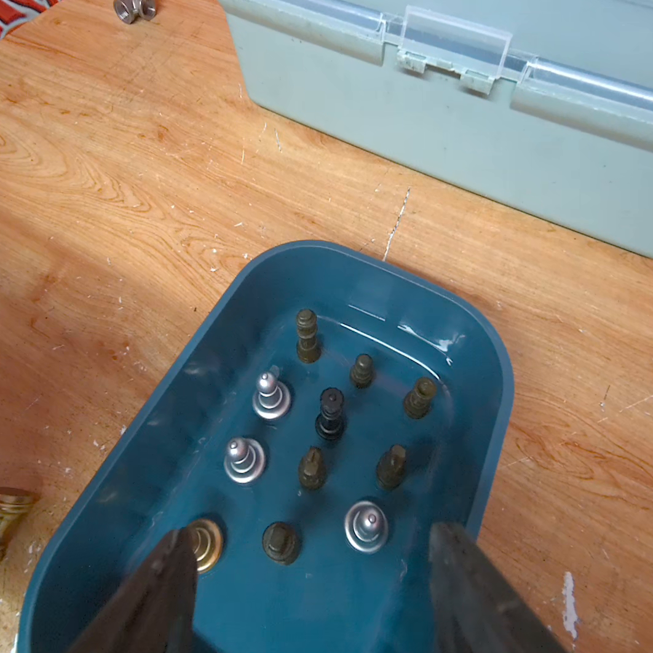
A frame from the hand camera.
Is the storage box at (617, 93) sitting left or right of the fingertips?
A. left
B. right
B
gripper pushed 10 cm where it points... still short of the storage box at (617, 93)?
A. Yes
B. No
A
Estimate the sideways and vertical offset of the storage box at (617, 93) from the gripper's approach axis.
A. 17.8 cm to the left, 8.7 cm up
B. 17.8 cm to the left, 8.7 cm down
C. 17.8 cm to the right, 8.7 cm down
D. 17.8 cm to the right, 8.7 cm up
D
